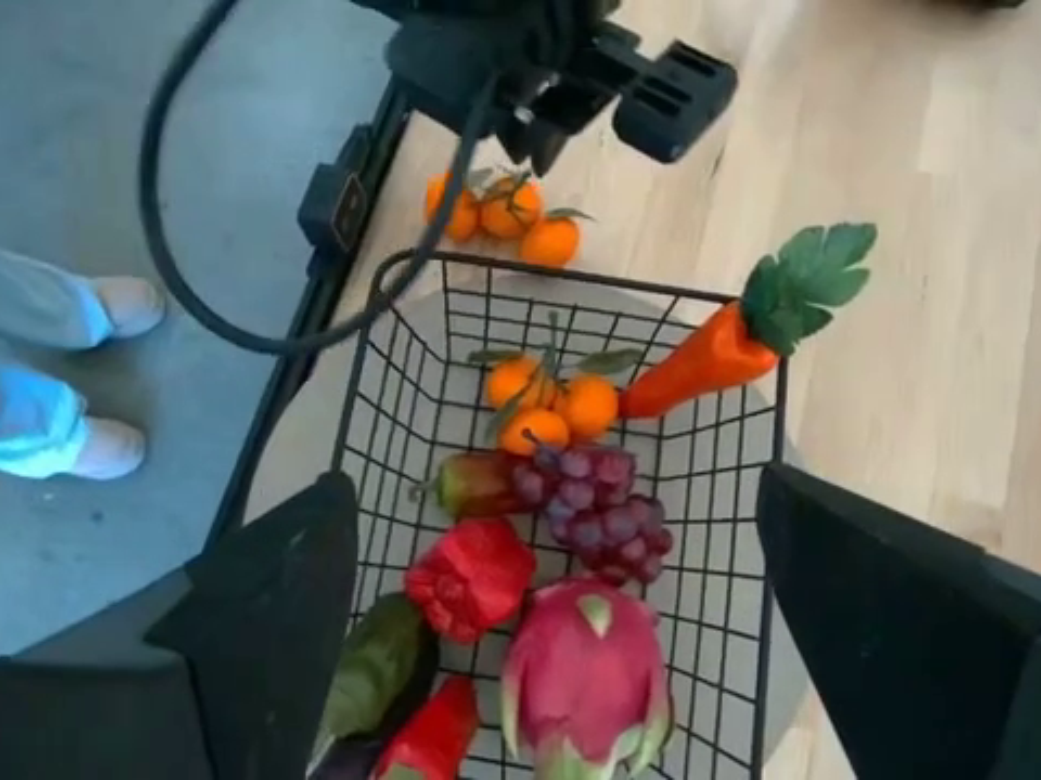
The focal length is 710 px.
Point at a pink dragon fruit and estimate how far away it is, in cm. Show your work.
Location: (588, 696)
Edge pixels: (502, 679), (666, 679)
Size in the image = 666 - 502 = 164 px
Real size: about 8.4 cm
Depth = focal length * real size / size in the image = 710 * 8.4 / 164 = 36.4 cm
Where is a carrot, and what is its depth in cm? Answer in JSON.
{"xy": [810, 280], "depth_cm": 33.2}
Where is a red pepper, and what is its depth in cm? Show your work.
Location: (467, 583)
Edge pixels: (427, 617), (520, 539)
Size in the image = sqrt((520 - 427)^2 + (617 - 539)^2) = 121 px
Real size: about 6.9 cm
Depth = focal length * real size / size in the image = 710 * 6.9 / 121 = 40.5 cm
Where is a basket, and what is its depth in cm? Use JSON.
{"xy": [419, 412], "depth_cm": 48.5}
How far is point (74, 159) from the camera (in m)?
1.260
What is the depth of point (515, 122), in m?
0.376
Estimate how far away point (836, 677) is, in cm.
8.4
